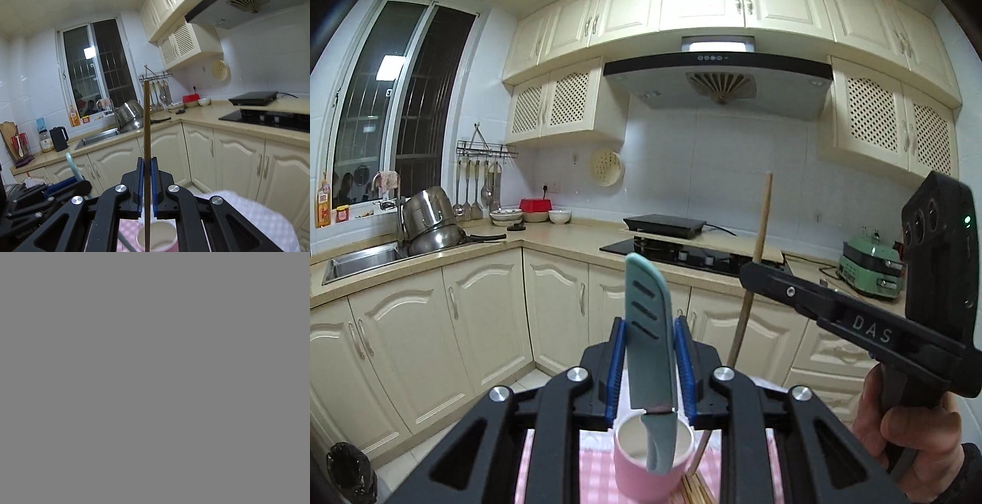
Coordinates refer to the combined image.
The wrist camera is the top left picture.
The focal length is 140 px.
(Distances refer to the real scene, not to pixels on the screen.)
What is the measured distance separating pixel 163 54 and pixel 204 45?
701 mm

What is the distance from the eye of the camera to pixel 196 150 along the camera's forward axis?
1171mm

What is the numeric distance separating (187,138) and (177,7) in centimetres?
119.6

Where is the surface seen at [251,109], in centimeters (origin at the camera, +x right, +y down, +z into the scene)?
(56.8, -9.6, 67.8)

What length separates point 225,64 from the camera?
3.780 feet

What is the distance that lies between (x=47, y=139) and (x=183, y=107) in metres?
1.619

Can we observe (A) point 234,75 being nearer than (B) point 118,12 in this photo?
Yes

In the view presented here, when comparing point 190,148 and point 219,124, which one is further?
point 190,148

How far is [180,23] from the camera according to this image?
3.624 ft

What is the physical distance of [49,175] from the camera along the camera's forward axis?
0.892 meters

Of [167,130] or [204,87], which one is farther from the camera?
[204,87]

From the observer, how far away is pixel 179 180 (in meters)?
1.359

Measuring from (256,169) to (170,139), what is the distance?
788 millimetres

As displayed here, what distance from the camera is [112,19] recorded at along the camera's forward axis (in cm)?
148.7

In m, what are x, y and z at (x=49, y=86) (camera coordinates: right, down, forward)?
(-1.228, -0.463, 1.253)

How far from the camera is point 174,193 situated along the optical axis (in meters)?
0.074

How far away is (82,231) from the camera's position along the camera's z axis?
50mm

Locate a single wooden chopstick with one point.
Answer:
[147, 145]
